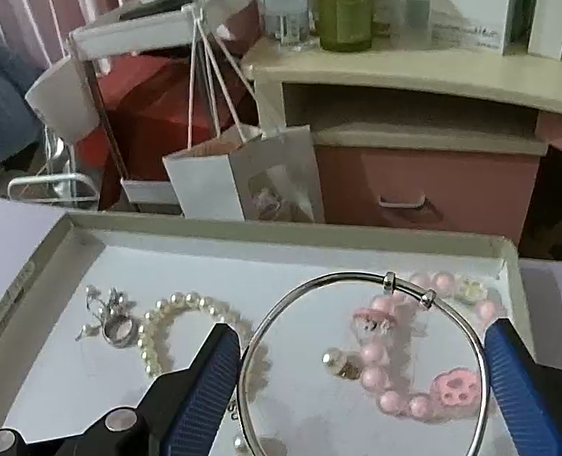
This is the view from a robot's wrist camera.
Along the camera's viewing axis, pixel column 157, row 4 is 21.9 in out.
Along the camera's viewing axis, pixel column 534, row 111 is 21.3 in out.
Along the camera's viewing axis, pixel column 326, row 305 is 9.4 in out.
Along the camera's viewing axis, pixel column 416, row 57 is 20.4 in out.
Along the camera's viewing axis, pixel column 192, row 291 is 10.3 in out.
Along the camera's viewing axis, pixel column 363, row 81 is 19.6 in out.
